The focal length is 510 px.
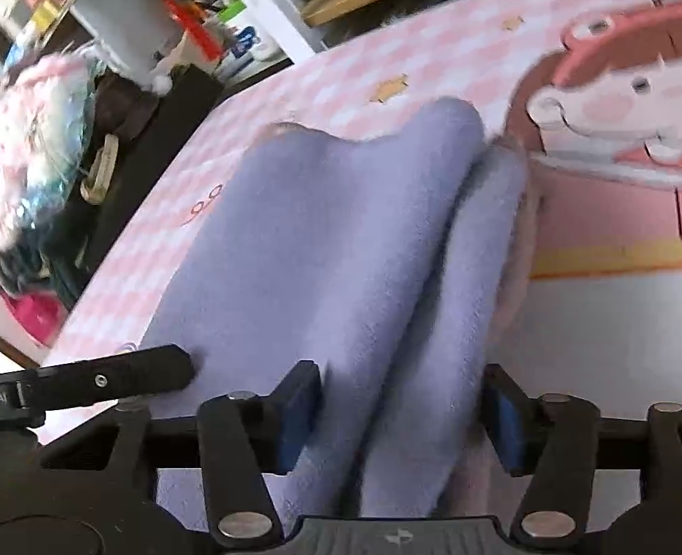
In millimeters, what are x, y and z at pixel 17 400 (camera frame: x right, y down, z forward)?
(-129, 49, 171)

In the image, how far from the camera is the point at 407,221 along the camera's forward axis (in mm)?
142

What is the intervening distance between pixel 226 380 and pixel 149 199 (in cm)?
50.5

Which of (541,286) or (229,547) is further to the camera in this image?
(541,286)

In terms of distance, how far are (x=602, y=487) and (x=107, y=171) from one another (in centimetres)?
70.3

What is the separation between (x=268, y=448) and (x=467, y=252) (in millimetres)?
73

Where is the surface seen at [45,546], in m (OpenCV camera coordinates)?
(-0.037, 0.033, 0.049)

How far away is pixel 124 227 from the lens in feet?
2.11

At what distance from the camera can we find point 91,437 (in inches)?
3.18

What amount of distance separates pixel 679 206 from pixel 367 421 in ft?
0.49

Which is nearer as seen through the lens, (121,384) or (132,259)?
(121,384)

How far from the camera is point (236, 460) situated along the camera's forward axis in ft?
0.25

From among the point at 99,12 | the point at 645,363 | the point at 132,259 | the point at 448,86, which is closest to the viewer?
the point at 645,363

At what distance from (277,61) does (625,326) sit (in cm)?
66.0

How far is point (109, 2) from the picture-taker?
2.587 feet

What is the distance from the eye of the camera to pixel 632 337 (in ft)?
0.52

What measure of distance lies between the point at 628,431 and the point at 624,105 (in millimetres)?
206

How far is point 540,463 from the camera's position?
71 mm

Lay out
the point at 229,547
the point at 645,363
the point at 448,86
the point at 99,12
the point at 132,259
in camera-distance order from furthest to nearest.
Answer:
the point at 99,12 → the point at 132,259 → the point at 448,86 → the point at 645,363 → the point at 229,547

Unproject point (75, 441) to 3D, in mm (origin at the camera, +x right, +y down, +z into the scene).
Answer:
(-47, 29, 78)

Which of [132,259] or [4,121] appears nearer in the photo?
[132,259]

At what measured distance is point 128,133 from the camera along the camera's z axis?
67.5cm

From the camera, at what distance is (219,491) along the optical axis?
6.6 cm
